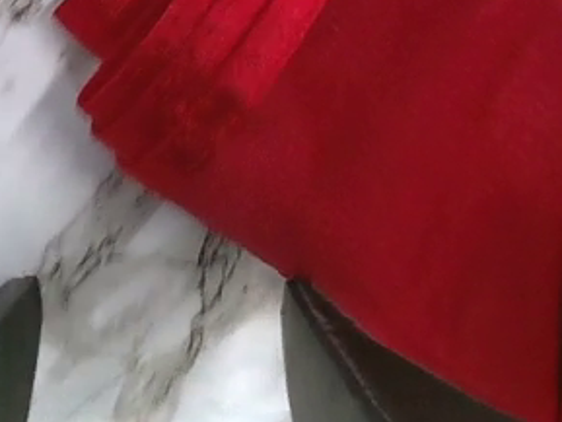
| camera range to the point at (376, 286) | 152 mm. |
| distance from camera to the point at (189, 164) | 122 mm. |
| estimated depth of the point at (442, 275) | 160 mm. |
